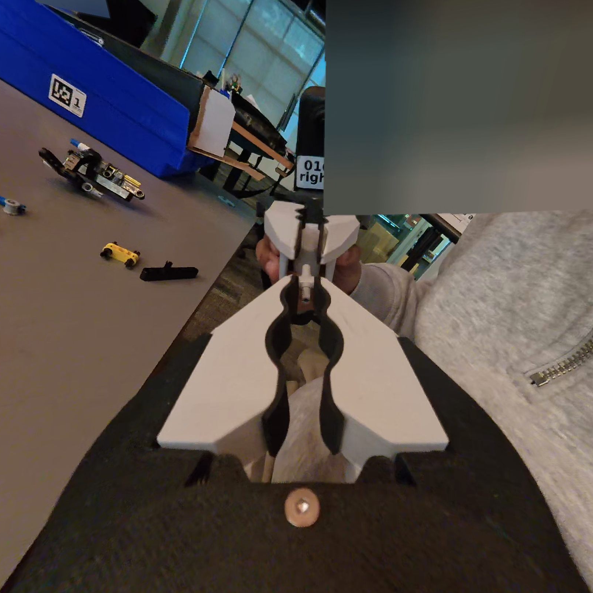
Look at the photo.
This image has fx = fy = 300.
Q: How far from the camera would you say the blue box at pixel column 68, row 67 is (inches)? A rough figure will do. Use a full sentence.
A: Relative to the camera, the blue box at pixel column 68, row 67 sits at a depth of 15 in.
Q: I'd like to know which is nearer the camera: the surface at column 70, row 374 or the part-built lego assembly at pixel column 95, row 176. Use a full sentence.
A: Of the part-built lego assembly at pixel column 95, row 176 and the surface at column 70, row 374, the one nearer the lens is the surface at column 70, row 374.
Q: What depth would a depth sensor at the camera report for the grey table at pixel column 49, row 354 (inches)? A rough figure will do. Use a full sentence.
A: The grey table at pixel column 49, row 354 has a depth from the camera of 6 in.
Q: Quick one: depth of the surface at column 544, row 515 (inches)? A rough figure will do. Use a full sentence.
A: The surface at column 544, row 515 lies at roughly 2 in from the camera.
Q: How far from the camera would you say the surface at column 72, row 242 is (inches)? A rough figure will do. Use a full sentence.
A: Along the camera's viewing axis, the surface at column 72, row 242 is 9 in out.
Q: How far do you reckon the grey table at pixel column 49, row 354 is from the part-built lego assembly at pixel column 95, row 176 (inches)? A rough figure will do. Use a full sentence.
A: Going straight from the grey table at pixel column 49, row 354 to the part-built lego assembly at pixel column 95, row 176 covers 9 in.
